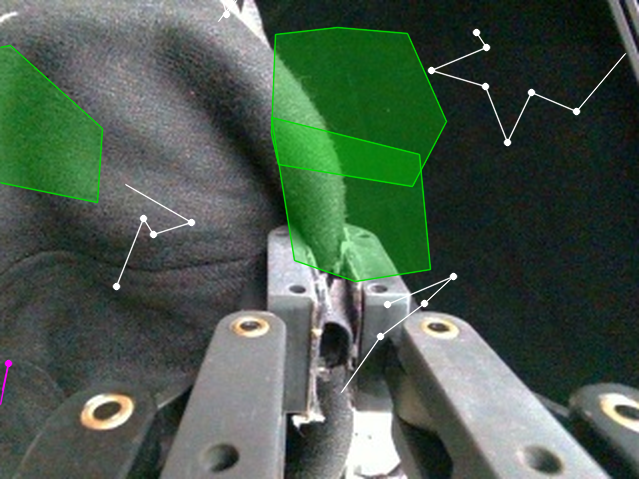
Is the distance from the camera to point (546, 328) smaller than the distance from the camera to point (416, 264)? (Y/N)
Y
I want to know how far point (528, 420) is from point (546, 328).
118.5 centimeters
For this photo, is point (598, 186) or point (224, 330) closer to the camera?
Point (224, 330)
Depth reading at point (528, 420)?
5.6 centimeters
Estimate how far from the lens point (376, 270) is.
9.2 centimeters
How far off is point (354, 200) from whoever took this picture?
137.4 centimeters
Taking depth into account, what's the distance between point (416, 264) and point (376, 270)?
121.6 centimeters
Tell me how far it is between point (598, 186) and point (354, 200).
62.6 centimeters
